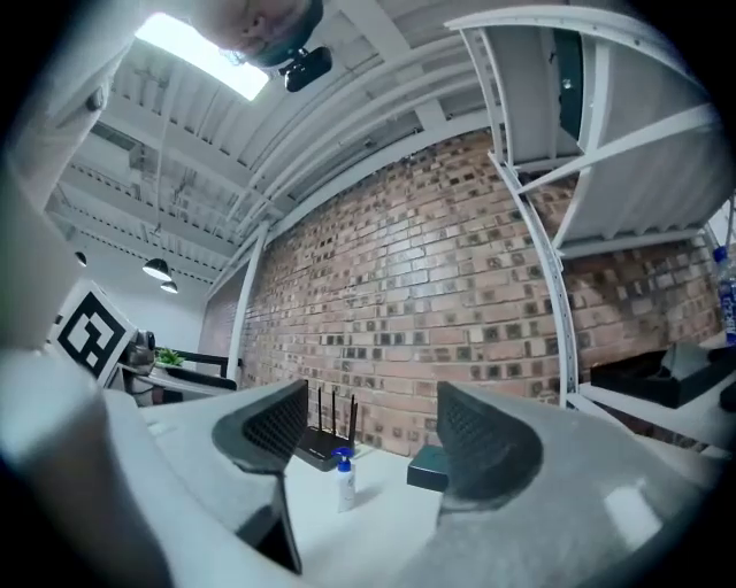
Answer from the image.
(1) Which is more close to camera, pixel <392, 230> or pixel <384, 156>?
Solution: Pixel <392, 230>
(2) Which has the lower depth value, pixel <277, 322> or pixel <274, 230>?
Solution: Pixel <277, 322>
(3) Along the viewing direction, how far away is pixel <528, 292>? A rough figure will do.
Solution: 0.45 m
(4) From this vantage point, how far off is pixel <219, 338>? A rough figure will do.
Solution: 2.34 m
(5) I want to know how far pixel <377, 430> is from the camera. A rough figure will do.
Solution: 0.59 m
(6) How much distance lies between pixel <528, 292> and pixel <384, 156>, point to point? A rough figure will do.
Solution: 1.29 m
